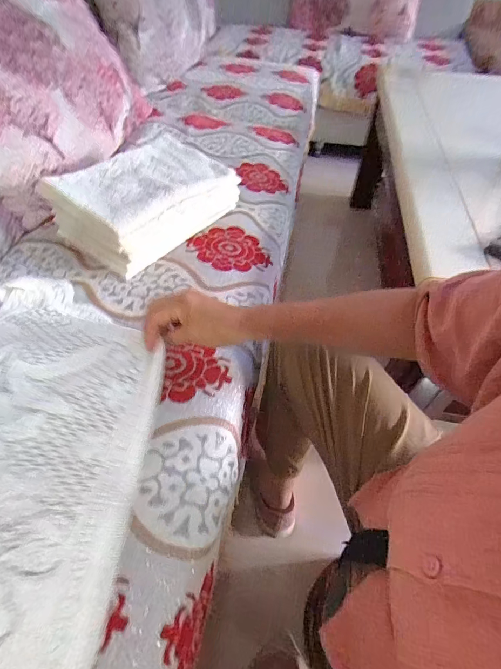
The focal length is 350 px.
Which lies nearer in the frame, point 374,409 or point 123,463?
point 123,463

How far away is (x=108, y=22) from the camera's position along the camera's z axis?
3.416 ft

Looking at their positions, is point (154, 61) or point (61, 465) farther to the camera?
point (154, 61)

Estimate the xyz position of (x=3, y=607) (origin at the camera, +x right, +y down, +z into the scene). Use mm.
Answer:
(-193, 213, 272)

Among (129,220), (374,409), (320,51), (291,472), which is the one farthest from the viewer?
(320,51)

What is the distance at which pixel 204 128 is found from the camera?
104.6 cm

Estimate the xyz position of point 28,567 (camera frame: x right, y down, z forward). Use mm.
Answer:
(-183, 192, 287)

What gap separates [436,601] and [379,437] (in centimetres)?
27.7

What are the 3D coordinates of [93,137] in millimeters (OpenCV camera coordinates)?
(-356, -446, 791)

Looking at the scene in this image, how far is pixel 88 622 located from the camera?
0.892 feet

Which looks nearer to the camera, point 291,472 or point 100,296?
point 100,296

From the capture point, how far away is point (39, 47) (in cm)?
69.6

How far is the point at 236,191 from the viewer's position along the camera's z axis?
2.542 ft

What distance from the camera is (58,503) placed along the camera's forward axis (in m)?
0.320

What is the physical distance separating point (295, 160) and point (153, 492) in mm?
997

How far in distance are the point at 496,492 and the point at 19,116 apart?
0.901 m

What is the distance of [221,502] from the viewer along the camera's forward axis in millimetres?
428

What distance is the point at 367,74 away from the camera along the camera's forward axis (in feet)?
5.435

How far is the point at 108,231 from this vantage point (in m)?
0.554

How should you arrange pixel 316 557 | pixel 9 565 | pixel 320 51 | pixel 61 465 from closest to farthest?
pixel 9 565 < pixel 61 465 < pixel 316 557 < pixel 320 51

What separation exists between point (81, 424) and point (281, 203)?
68.0 cm

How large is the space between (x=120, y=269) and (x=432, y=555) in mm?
584

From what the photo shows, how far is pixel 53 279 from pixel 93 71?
0.543m
